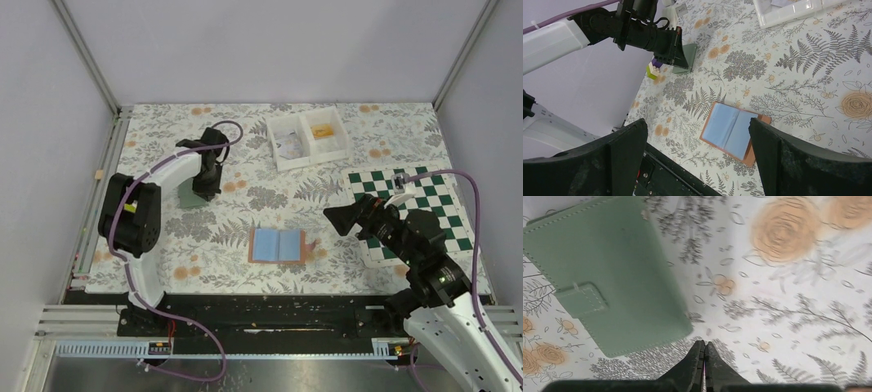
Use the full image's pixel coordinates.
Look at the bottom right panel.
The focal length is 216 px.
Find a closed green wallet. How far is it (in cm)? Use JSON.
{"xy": [603, 276], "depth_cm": 14.1}
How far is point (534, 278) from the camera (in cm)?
16.6
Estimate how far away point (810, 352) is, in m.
0.184
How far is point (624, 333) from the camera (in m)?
0.164
